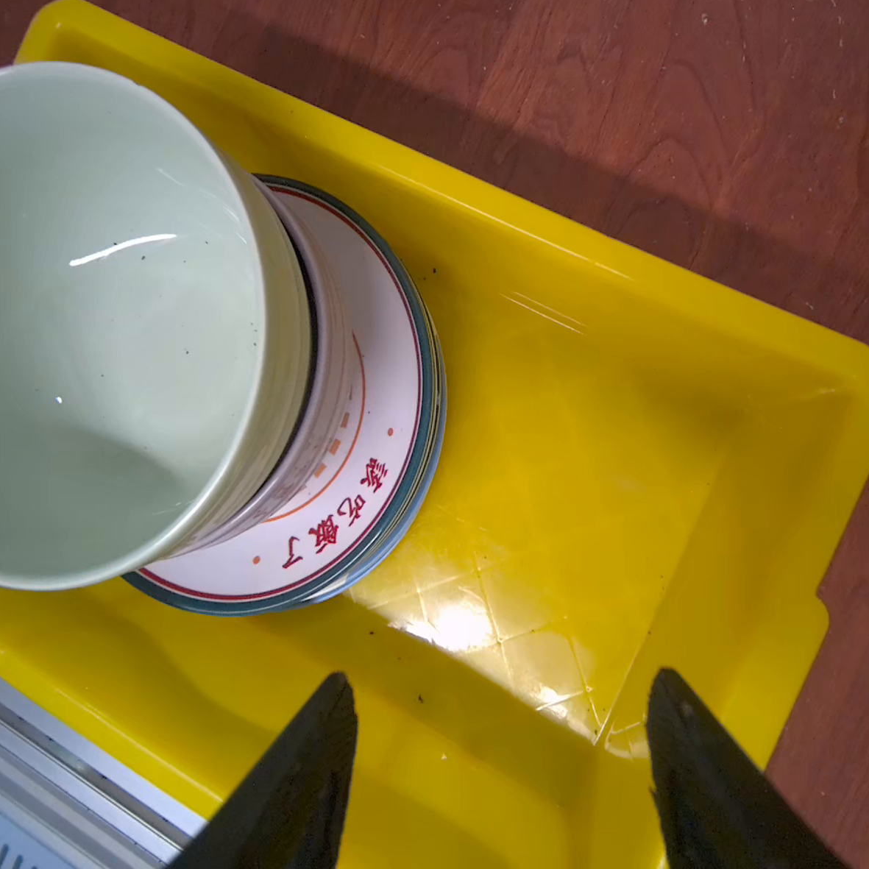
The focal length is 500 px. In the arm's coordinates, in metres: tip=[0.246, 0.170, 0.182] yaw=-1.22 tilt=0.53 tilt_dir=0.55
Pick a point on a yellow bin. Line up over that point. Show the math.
Yellow bin: pixel (669, 422)
Where the gripper would land: (531, 537)
Gap right in the image ≈ 0.073 m
Gap up in the image ≈ 0.056 m
Image right, in the arm's axes = (cos(yaw), sin(yaw)) = (cos(-1.22), sin(-1.22)) = (0.344, -0.939)
Image up, in the arm's axes = (-sin(yaw), cos(yaw)) = (0.939, 0.344)
Move = gap right * image right + gap up * image up = 0.073 * (0.344, -0.939) + 0.056 * (0.939, 0.344) = (0.078, -0.049) m
New position = tip + move = (0.246, 0.170) + (0.078, -0.049) = (0.324, 0.121) m
Distance to move = sqrt(0.078^2 + (-0.049)^2) = 0.092 m
Lined up to begin with (within 0.02 m)? 0.092 >= 0.02, so no
